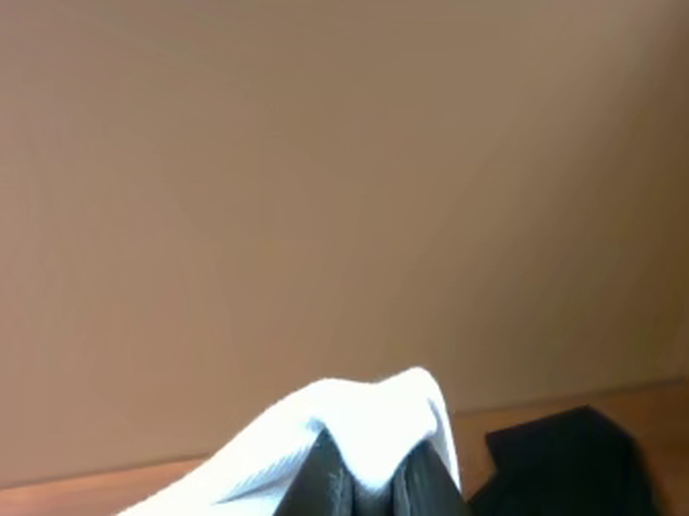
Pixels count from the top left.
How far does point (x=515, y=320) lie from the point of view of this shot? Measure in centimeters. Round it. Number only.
82
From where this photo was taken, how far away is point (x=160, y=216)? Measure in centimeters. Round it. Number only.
68
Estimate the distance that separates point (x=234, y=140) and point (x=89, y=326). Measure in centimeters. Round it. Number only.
28
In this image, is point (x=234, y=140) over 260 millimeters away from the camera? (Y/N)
Y.
